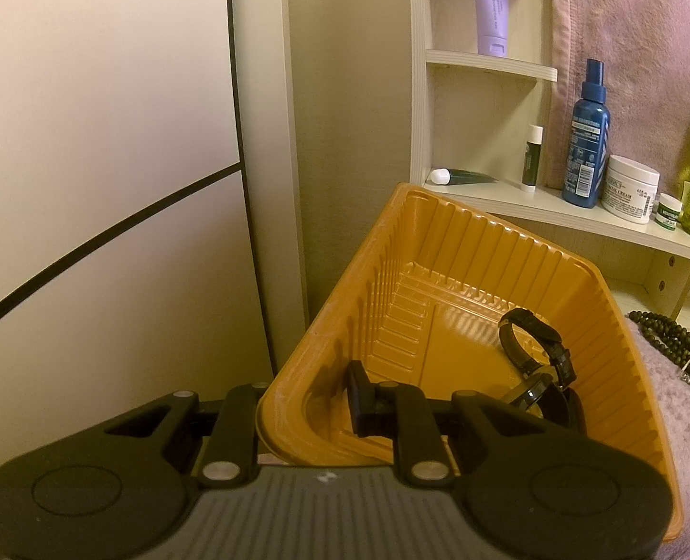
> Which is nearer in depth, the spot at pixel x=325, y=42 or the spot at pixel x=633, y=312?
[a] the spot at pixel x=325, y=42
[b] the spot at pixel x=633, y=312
b
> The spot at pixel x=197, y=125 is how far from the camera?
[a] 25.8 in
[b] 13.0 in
b
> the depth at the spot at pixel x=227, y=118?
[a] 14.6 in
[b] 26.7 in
a
